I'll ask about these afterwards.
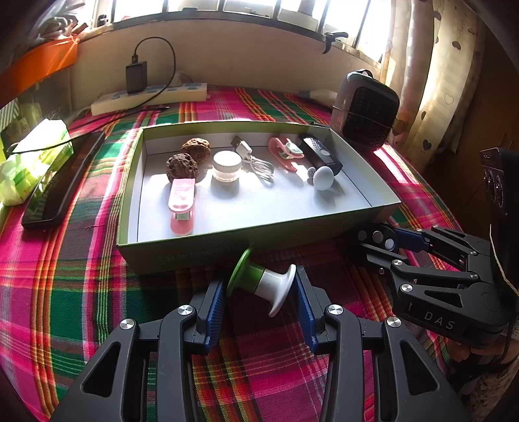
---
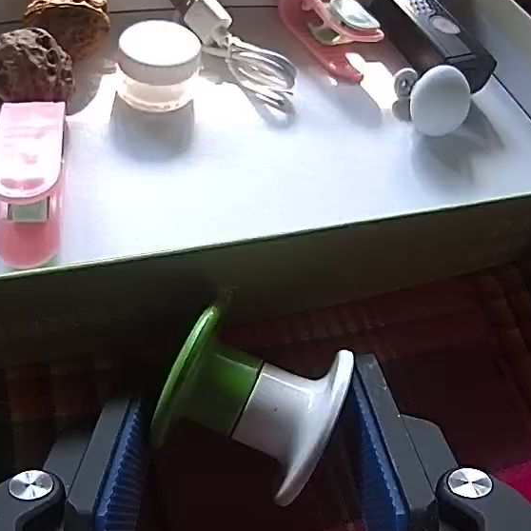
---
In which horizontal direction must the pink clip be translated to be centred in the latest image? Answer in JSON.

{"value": "right"}

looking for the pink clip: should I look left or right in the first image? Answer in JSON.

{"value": "left"}

